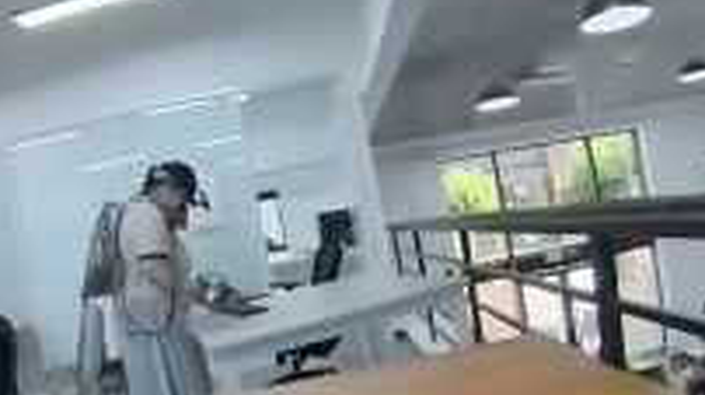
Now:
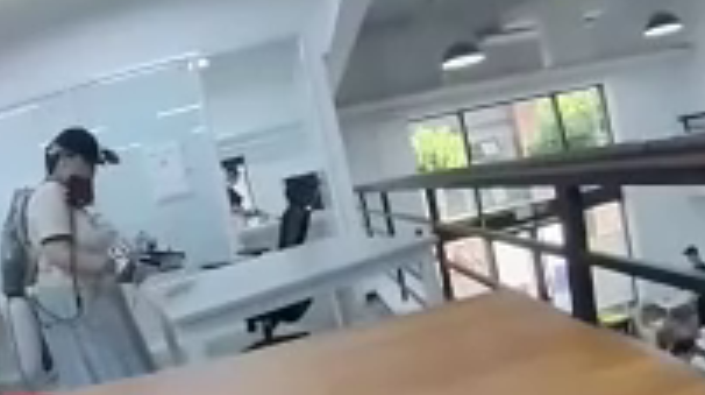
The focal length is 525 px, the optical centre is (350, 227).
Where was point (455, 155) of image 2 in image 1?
[487, 197]
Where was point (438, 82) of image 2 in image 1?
[472, 123]
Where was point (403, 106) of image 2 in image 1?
[437, 146]
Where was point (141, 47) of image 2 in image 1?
[184, 80]
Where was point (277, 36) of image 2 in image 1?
[316, 75]
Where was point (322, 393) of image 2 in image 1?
out of view
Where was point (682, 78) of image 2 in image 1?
out of view
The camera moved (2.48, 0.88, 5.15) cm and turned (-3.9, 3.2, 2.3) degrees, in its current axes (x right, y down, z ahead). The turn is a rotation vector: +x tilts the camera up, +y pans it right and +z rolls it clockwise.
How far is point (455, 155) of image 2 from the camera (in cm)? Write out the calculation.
In image 1: (487, 197)
Lens distortion: small
Corrected for the turn = (487, 197) rotated by (3.9, -3.2, -2.3) degrees = (455, 157)
Shift in y = 157 − 155 = 2 px, too small to triangulate
Depth by eye ≈ 597.5 cm
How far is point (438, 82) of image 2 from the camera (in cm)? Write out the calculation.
In image 1: (472, 123)
Lens distortion: small
Corrected for the turn = (472, 123) rotated by (3.9, -3.2, -2.3) degrees = (438, 82)
Shift in x = 438 − 438 = 0 px, too small to triangulate
Depth by eye ≈ 579.6 cm
